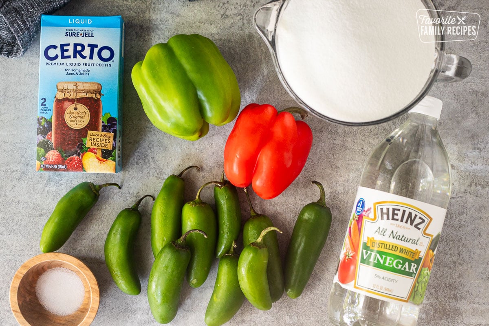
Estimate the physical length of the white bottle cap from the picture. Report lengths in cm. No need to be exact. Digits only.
3
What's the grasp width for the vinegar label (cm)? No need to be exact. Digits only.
8
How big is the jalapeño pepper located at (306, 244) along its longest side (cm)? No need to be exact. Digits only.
11
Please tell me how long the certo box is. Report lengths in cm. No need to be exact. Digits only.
15
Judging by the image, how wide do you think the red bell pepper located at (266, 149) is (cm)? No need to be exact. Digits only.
8
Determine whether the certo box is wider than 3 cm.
yes
